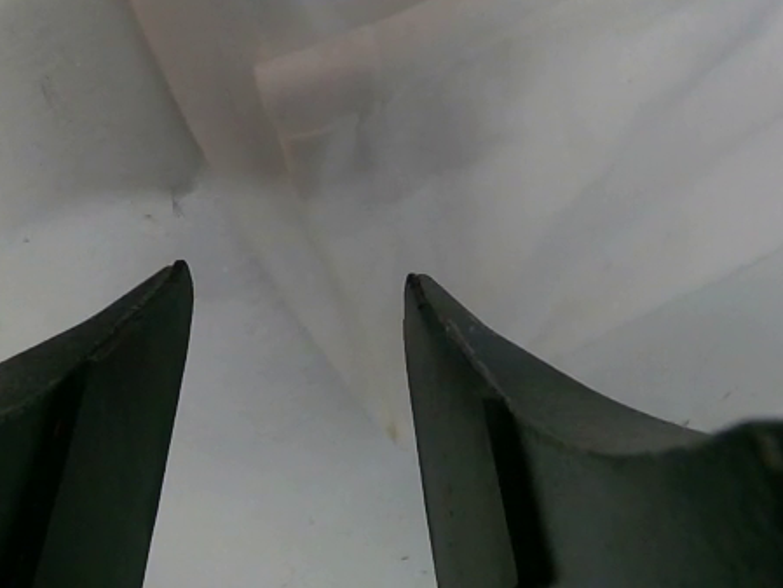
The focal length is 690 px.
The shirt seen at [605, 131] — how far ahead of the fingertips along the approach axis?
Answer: approximately 5.3cm
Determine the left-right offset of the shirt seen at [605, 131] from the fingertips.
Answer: 8.2cm to the right
